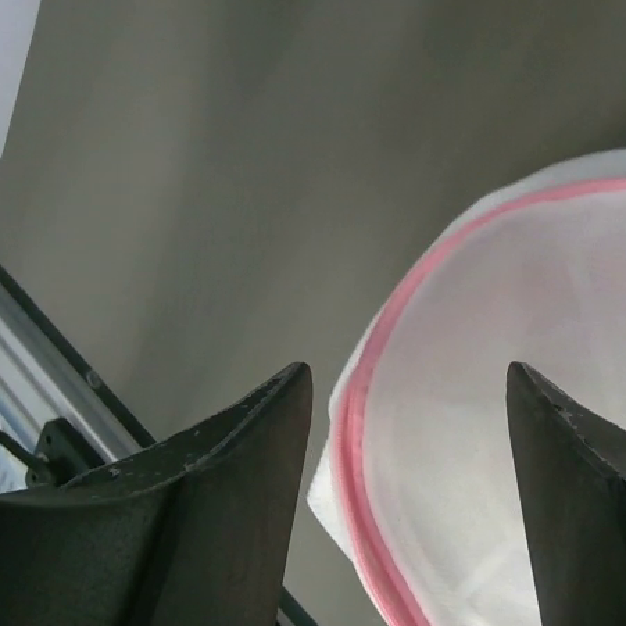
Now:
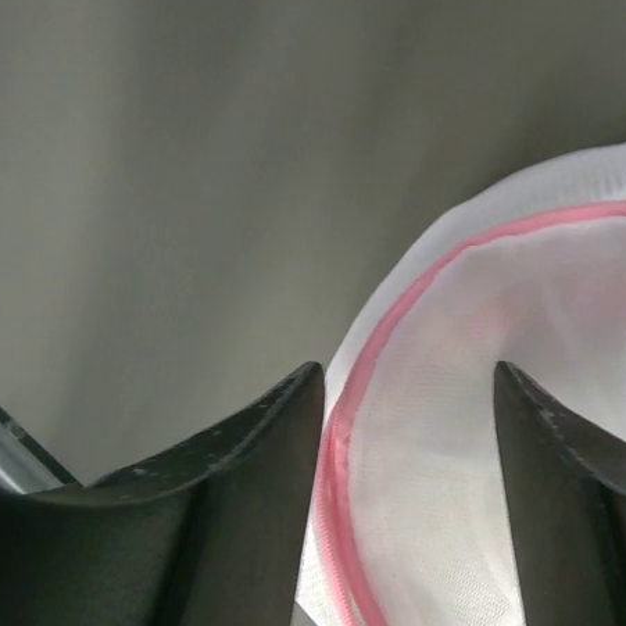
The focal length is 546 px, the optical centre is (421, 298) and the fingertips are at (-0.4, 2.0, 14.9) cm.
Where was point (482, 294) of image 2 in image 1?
[509, 255]
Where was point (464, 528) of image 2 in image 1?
[469, 474]
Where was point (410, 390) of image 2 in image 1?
[428, 345]
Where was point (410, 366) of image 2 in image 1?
[430, 322]
